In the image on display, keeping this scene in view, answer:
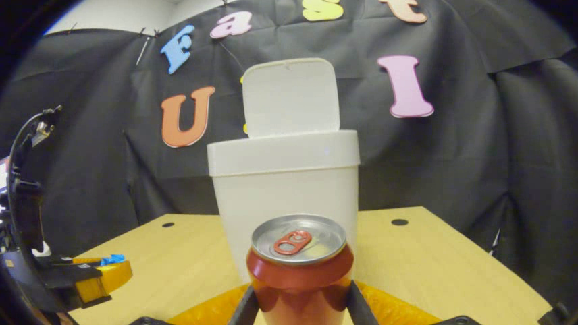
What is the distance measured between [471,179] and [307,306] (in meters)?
0.855

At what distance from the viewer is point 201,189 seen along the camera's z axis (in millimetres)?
879

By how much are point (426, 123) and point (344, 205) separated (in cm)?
63.2

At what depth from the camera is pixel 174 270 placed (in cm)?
39.4

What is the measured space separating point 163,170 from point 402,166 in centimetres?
103.3

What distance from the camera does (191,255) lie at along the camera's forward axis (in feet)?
1.561

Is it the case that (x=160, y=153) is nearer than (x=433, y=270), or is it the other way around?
(x=433, y=270)

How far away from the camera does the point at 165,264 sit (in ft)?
1.386

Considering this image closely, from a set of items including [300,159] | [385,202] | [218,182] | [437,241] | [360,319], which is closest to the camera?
[360,319]

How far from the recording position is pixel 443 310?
17.9cm

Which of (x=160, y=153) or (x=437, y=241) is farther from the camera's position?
(x=160, y=153)

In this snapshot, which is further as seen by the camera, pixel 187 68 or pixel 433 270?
pixel 187 68

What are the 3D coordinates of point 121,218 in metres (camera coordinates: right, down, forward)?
(-0.900, 0.291, 0.845)

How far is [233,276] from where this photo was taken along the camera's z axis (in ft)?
1.221

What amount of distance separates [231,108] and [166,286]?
76.4cm

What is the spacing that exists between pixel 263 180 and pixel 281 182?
0.89 inches

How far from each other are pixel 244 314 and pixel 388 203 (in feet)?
2.480

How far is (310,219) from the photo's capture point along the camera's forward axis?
126mm

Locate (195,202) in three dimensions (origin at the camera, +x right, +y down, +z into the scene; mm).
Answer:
(-426, 193, 890)

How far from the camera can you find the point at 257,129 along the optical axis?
1.494ft

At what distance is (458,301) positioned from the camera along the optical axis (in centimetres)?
18.5

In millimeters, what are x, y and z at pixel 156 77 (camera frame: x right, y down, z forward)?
(-746, -572, 958)

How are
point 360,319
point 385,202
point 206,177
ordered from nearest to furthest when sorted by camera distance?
1. point 360,319
2. point 385,202
3. point 206,177
